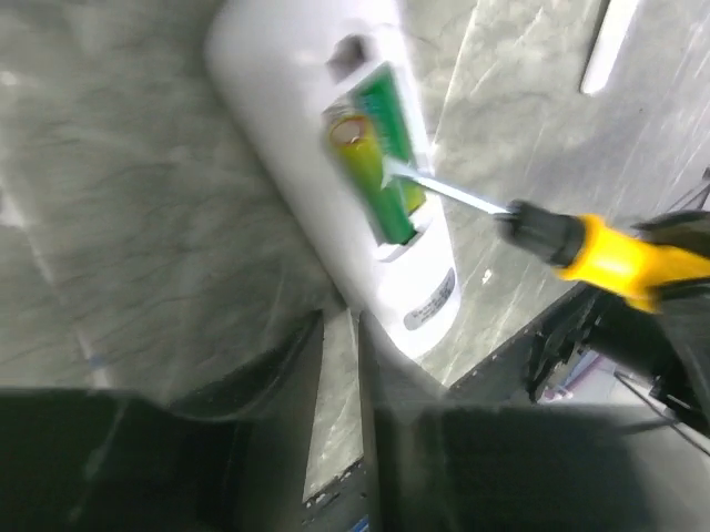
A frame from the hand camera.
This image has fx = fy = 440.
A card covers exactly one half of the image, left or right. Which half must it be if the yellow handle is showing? left
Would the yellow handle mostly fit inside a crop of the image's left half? no
